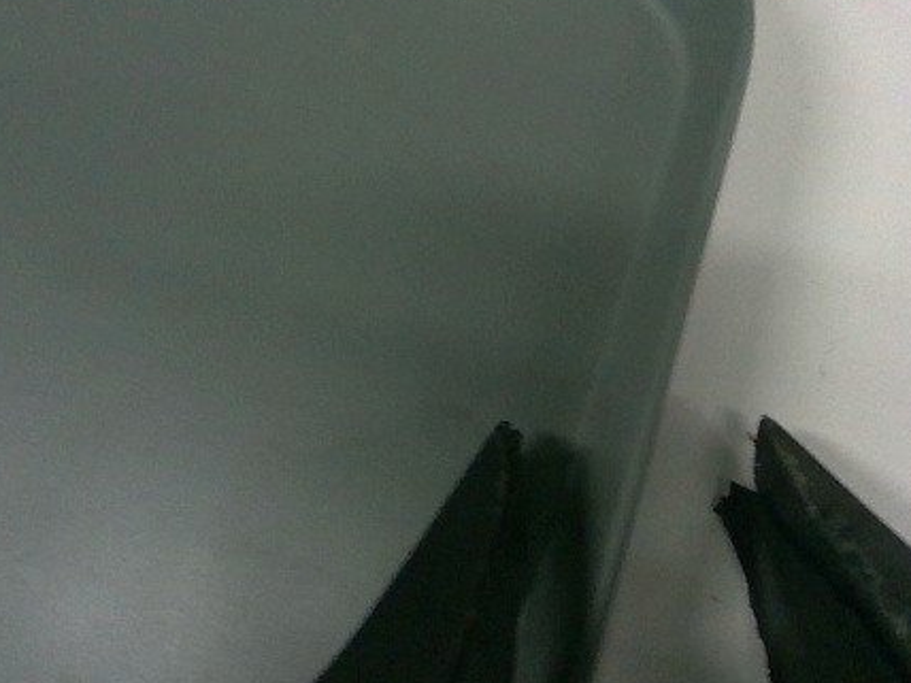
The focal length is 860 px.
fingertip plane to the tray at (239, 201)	0.033 m.
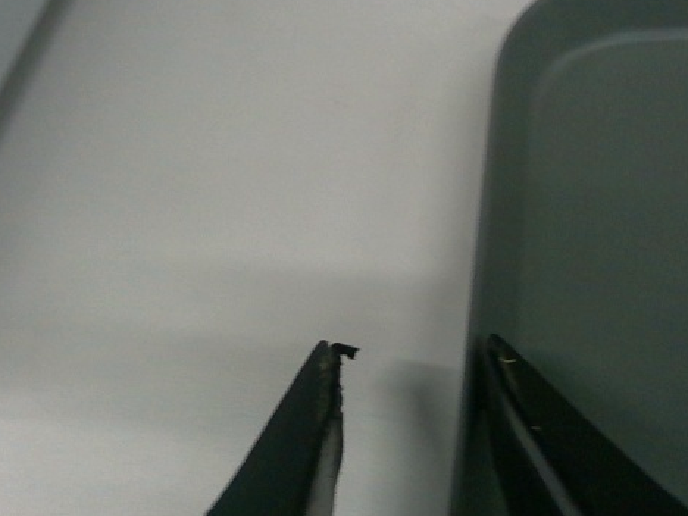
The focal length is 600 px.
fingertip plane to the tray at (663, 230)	0.024 m.
